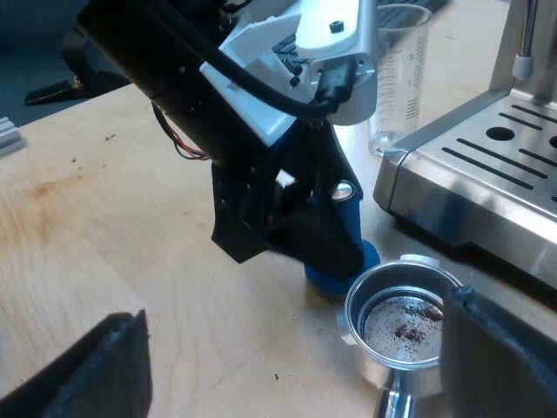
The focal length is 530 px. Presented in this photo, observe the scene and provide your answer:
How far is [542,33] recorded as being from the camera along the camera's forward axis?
0.37m

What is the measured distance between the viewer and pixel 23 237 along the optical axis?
42.9cm

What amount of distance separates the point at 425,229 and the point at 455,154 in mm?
54

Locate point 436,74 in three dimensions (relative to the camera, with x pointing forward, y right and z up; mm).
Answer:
(576, 162, 155)

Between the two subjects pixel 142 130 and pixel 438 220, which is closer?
pixel 438 220

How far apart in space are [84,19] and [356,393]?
8.82 inches

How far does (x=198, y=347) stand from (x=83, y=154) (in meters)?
0.28

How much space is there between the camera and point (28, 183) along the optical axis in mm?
491

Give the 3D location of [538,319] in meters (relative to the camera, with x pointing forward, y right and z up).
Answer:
(0.317, 0.149, -0.060)

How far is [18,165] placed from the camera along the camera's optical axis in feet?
1.70

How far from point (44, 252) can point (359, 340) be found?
27.7 centimetres

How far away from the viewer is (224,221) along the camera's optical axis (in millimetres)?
245

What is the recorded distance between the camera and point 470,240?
33.4 centimetres

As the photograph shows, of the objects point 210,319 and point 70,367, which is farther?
point 210,319

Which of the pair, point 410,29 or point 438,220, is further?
point 410,29

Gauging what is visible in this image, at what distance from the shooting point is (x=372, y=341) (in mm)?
261

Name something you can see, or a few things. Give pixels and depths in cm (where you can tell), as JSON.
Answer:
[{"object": "metal holder", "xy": [401, 327], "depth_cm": 26.7}, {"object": "tamper", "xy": [369, 256], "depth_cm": 32.6}, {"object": "measuring glass", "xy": [399, 79]}]

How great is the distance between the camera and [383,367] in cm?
24.3
